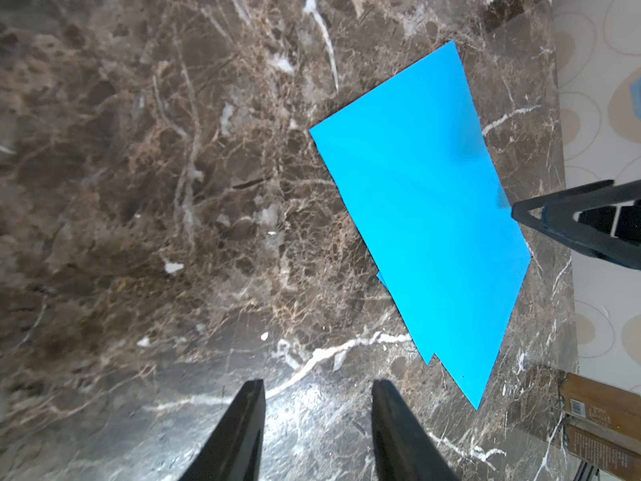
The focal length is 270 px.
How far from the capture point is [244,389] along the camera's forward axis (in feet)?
0.287

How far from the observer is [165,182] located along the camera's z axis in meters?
0.118

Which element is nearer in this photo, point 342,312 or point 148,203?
point 148,203

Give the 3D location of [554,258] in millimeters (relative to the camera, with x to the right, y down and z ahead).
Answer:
(335, 24, 388)

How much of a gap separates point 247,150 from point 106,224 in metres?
0.069

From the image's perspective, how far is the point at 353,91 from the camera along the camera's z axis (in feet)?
0.588

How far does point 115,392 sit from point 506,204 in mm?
364

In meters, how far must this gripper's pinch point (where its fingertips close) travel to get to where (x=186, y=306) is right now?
0.070

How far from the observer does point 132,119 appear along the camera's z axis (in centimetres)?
11.1

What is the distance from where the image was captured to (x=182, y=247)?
122 mm

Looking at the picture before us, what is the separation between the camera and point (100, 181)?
10.5 centimetres

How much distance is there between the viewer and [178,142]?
12.1 cm

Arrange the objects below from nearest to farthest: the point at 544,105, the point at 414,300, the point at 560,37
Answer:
1. the point at 414,300
2. the point at 544,105
3. the point at 560,37

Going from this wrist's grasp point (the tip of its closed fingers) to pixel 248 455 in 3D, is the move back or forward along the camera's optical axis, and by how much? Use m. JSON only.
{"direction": "back", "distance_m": 0.020}

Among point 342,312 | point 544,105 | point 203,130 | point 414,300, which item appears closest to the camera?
point 203,130

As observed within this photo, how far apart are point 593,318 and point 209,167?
64.5 centimetres

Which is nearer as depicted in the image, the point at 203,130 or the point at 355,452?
the point at 203,130

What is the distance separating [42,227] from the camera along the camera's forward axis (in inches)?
3.78

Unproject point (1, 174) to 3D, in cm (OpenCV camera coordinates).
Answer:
(-10.9, -2.1, 9.0)

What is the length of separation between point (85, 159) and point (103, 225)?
0.96 inches

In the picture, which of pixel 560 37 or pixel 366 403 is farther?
pixel 560 37

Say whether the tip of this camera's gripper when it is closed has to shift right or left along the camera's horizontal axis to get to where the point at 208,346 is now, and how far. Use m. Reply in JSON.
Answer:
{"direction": "left", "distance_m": 0.053}

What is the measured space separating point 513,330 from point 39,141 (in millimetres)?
410

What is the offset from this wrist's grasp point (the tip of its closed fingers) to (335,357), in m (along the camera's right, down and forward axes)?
(0.011, 0.019, 0.075)

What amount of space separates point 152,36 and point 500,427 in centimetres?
42.1

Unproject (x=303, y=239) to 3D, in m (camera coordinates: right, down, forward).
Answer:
(-0.010, -0.001, 0.158)

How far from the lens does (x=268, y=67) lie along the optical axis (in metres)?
0.146
